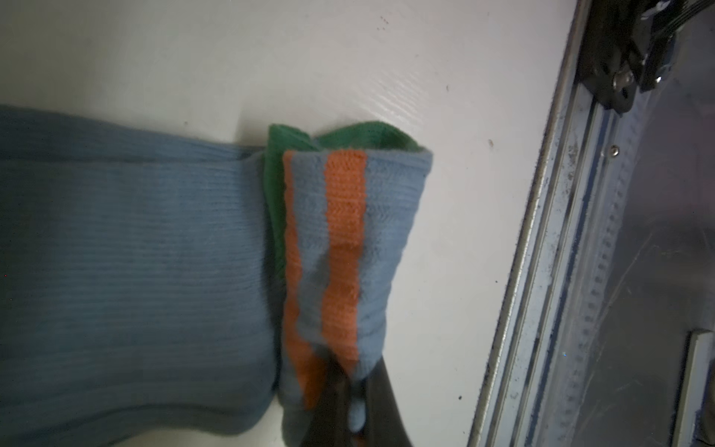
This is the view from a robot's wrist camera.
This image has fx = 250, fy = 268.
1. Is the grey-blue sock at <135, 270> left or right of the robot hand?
From what I can see, left.
